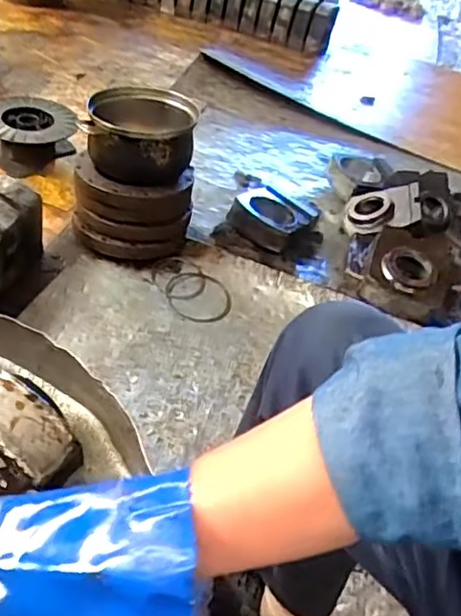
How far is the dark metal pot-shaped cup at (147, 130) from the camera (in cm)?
124.1
